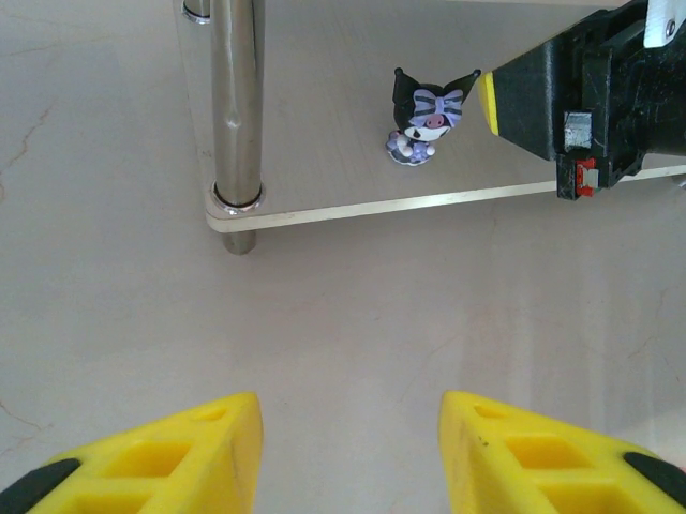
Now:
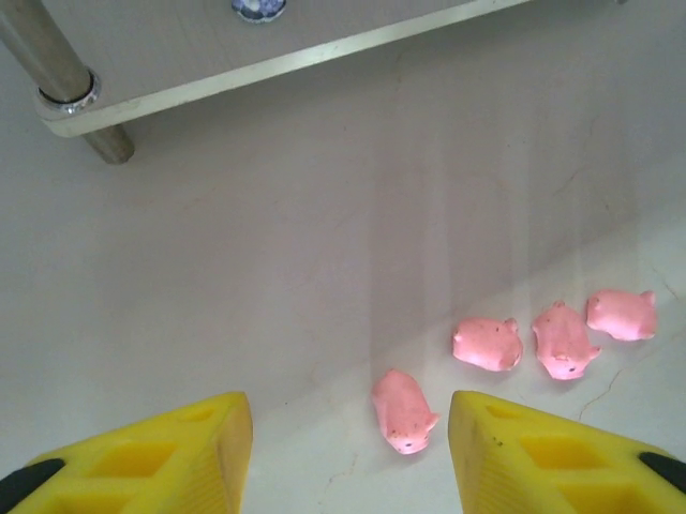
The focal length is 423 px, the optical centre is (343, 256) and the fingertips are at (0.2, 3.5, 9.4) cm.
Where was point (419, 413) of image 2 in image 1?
out of view
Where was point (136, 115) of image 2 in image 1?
[284, 223]
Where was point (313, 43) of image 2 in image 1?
[449, 190]
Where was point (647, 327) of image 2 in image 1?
out of view
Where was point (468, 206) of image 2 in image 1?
[551, 354]
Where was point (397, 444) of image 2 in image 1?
out of view
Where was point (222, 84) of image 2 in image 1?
[363, 210]
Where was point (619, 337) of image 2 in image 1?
out of view
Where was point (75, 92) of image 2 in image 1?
[245, 199]
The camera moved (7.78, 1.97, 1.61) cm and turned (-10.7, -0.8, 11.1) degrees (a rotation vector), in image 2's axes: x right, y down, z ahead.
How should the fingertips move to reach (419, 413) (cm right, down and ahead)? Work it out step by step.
Same point in image 1: out of view, so can't triangulate
Estimated depth: about 23.8 cm
Right of the camera = (x - centre x) * depth / focal length = (419 - 343) * 23.8 / 423 = 4.3 cm
Down from the camera = (y - centre y) * depth / focal length = (413 - 256) * 23.8 / 423 = 8.8 cm
From the fingertips = (right, down, depth) - fingertips = (4.3, 8.8, 23.8) - (0.2, 3.5, 9.4) = (4.1, 5.3, 14.4) cm
Would closing now pinch that exact spot? no
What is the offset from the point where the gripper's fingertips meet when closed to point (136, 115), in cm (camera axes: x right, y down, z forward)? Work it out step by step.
Same point in image 1: (284, 223)
Lens distortion: small
Corrected for the turn = (284, 223) rotated by (10.7, 0.8, -11.1) degrees = (275, 154)
Shift in x = 275 - 136 = 139 px
Pixels from centre = 275 - 343 = -68 px
Depth = (focal length * move right - pixels from centre * move ahead) / shift = (423 * 7.78 - (-68) * 1.61) / 139 = (3290.94 - (-109.48)) / 139 = 3400.42 / 139 = 24.5 cm
Right of the camera: about -12.1 cm
Down from the camera: about -8.3 cm
From the fingertips = (right, down, depth) - fingertips = (-12.1, -8.3, 24.5) - (0.2, 3.5, 9.4) = (-12.3, -11.8, 15.1) cm
Would closing now pinch that exact spot? no
